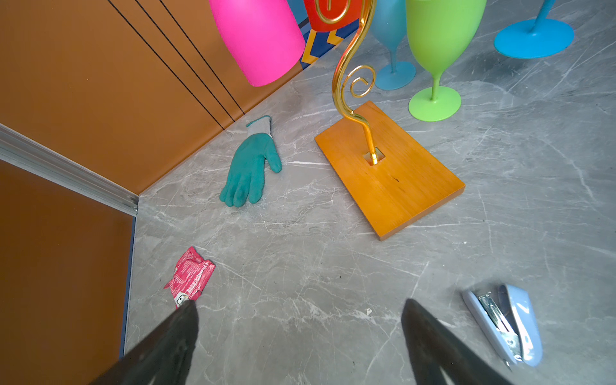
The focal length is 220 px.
Operator: To come in line with the gripper, should the teal glove be moved right or left in this photo?
Robot: right
Operator: What horizontal direction, left or right, takes the red packet to the blue stapler in this picture?
Robot: right
Operator: with the teal glove as reference, is the blue stapler up or down in the image
Robot: down
Operator: The red packet doesn't move. Which direction in the frame, up or down, does the teal glove have to travel to reach it?
Robot: down
Operator: compared to the blue stapler, is the teal glove closer to or farther from the camera?
Robot: farther
Operator: Is the blue stapler closer to the camera than the red packet? Answer closer if so, farther if not.
Robot: closer
